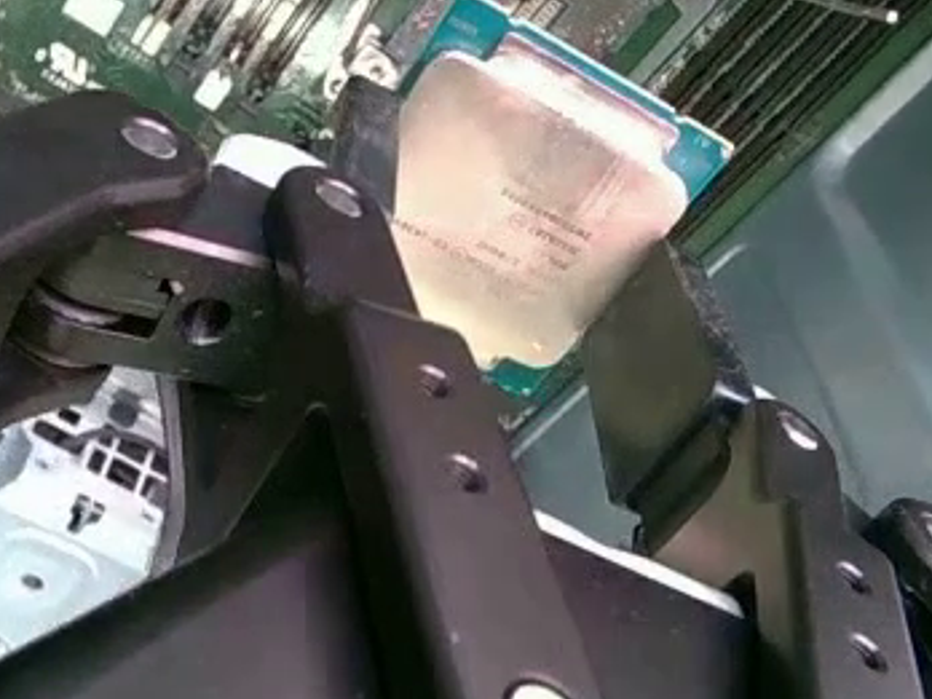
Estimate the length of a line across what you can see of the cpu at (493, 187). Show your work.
Real span ~ 4.0 cm
Edge pixels: (396, 127), (628, 271)
Span in the image = sqrt((628 - 396)**2 + (271 - 127)**2) = 273 px
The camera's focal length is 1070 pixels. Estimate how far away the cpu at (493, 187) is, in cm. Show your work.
Distance from the camera = focal length * real span / span in the image = 1070 * 4.0 / 273 = 15.7 cm
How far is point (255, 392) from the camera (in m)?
0.110
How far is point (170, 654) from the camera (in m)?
0.062
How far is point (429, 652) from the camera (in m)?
0.063
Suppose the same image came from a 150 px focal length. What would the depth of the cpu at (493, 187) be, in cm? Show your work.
Distance from the camera = focal length * real span / span in the image = 150 * 4.0 / 273 = 2.2 cm
